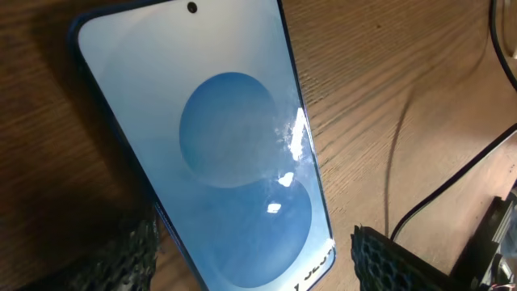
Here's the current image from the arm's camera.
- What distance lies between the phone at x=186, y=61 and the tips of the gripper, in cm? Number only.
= 6.6
